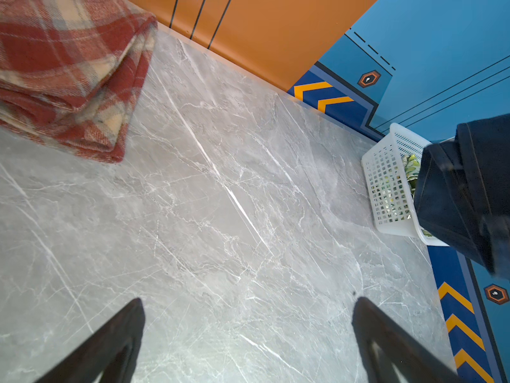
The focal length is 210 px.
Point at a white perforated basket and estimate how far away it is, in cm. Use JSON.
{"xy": [382, 185], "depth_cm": 51.1}
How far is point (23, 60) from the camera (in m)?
0.212
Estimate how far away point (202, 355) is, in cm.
25.8
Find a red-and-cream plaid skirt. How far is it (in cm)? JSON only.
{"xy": [45, 72], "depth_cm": 21.5}
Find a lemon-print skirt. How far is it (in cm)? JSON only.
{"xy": [412, 166], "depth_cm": 57.6}
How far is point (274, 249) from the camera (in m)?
0.355
